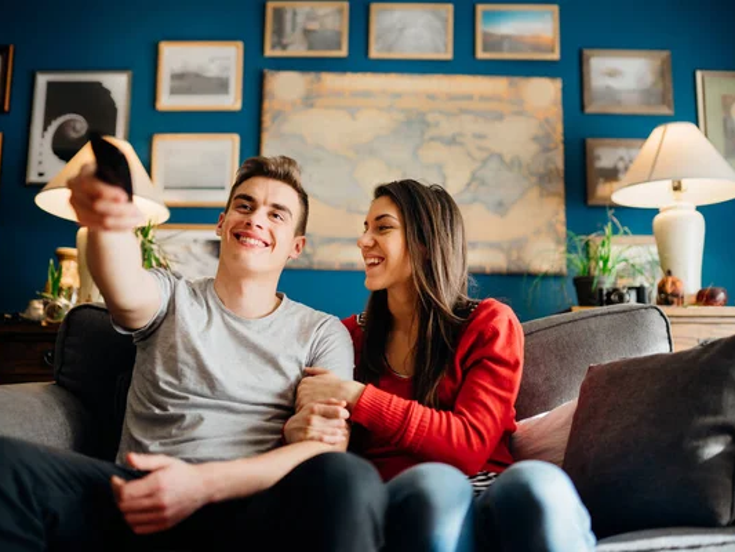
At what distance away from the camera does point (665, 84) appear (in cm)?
299

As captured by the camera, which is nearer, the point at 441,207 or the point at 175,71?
the point at 441,207

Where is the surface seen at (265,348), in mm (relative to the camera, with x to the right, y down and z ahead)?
(-209, 148, 1313)

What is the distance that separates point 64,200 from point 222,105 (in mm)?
829

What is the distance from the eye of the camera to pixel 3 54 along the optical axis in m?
3.09

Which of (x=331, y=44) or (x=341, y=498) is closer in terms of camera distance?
(x=341, y=498)

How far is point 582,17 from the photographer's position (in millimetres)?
3045

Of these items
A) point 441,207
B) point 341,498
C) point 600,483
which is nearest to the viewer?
point 341,498

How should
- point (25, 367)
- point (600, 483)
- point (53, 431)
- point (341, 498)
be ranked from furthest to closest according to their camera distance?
point (25, 367)
point (53, 431)
point (600, 483)
point (341, 498)

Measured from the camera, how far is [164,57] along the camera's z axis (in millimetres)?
3051

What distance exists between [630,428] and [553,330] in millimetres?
540

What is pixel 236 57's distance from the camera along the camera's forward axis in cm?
303

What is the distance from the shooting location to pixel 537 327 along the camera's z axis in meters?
1.64

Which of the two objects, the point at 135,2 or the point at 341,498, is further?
the point at 135,2

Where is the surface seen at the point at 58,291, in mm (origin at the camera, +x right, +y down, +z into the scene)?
(-1262, 65, 2612)

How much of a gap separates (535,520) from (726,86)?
2849 mm

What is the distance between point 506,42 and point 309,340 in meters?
2.20

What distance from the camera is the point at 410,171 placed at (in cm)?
295

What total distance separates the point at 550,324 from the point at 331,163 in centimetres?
160

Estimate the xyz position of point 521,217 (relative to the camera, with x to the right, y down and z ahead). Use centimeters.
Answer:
(70, -26, 289)

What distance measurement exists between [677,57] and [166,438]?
2.91 m

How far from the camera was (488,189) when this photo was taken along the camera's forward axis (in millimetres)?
2920

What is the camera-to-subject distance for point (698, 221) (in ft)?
8.23
